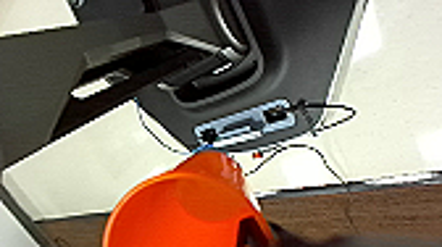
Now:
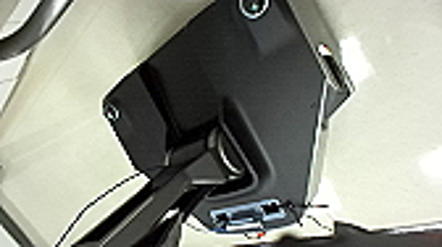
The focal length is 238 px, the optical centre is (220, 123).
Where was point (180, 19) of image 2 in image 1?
out of view
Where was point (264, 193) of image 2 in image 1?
[268, 93]
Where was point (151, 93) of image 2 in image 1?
out of view
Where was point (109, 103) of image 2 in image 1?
out of view
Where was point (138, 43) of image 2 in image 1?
out of view
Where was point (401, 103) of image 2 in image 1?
out of view
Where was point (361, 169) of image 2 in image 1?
[386, 99]
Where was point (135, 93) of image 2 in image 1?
out of view
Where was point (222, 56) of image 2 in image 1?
out of view
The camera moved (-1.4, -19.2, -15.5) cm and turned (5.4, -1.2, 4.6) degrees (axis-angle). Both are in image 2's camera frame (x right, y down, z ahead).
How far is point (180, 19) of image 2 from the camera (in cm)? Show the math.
Same point in image 1: out of view, so can't triangulate
Depth by eye ≈ 82.4 cm
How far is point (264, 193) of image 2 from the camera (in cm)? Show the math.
Same point in image 1: (268, 93)
Lens distortion: small
Without the rotation = (268, 93) rotated by (-5.4, 1.2, -4.6) degrees = (271, 112)
Parallax in y = 112 − 193 = -81 px
Pixels from centre = 112 − 123 = -11 px
Depth = (focal length × move down − pixels from centre × move ahead) ÷ parallax = (238 × (-19.2) − (-11) × (-15.5)) ÷ (-81) = (-4569.6 − 170.5) ÷ (-81) = -4740.1 ÷ (-81) = 58.5 cm
